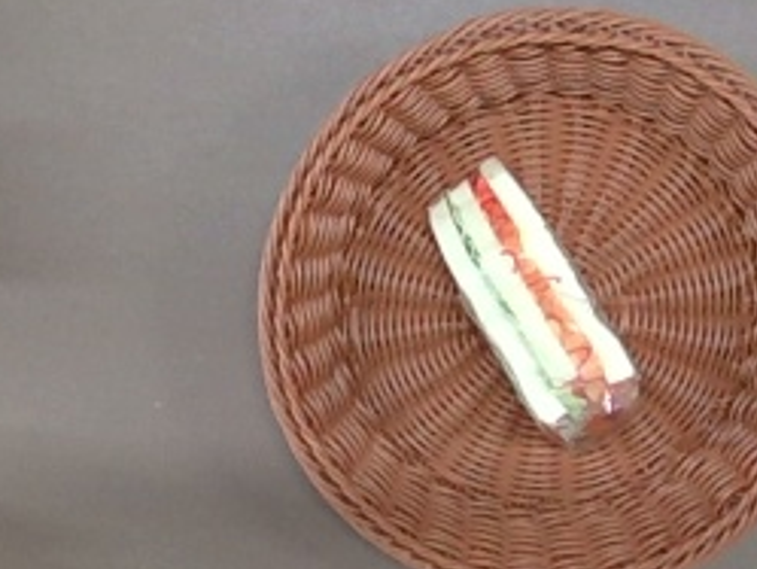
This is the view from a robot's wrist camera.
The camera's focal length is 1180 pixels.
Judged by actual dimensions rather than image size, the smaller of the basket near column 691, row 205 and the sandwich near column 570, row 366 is the sandwich.
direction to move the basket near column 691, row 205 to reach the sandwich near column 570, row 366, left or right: left
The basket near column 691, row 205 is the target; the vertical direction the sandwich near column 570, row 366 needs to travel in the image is up.
